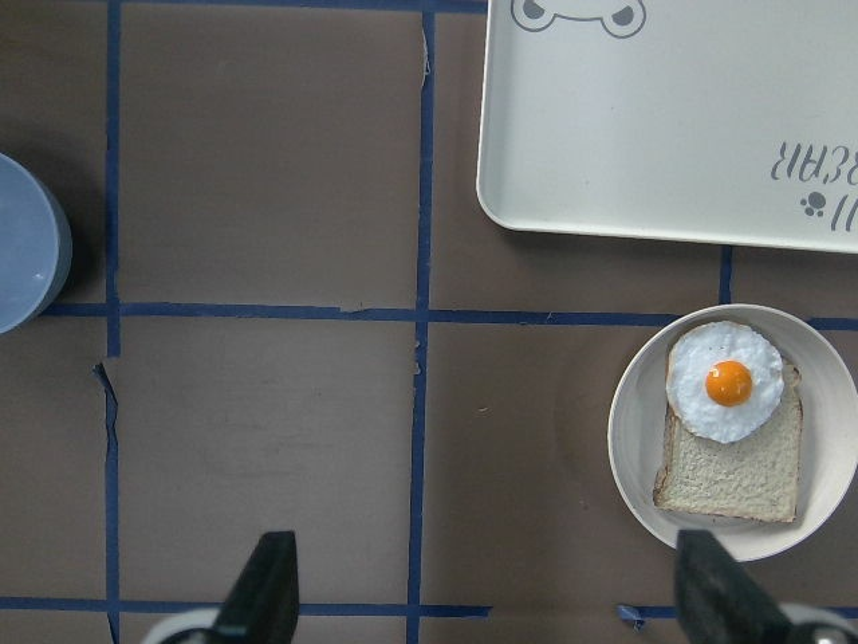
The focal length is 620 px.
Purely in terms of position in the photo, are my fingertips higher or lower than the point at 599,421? The fingertips are lower in the photo.
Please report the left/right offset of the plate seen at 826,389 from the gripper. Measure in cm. Close to 28.9 cm right.
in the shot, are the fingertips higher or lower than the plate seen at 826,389 The fingertips are lower in the shot.
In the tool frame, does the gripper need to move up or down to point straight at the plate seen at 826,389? It's down in the gripper's frame.
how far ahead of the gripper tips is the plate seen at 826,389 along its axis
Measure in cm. It's 31.9 cm.
